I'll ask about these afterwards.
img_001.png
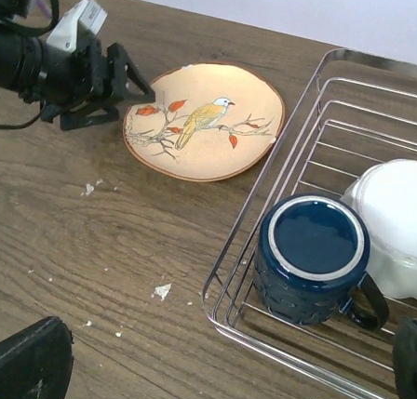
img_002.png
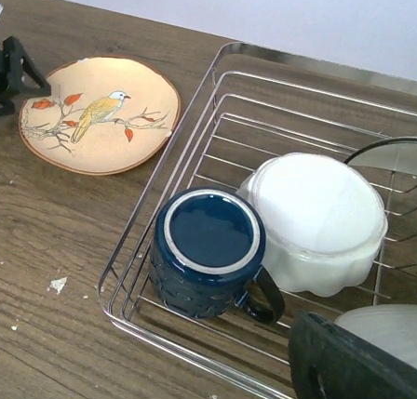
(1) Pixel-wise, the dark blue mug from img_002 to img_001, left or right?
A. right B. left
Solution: A
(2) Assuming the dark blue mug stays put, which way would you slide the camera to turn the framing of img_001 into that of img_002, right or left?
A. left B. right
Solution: B
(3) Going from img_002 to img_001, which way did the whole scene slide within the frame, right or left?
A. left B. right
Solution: B
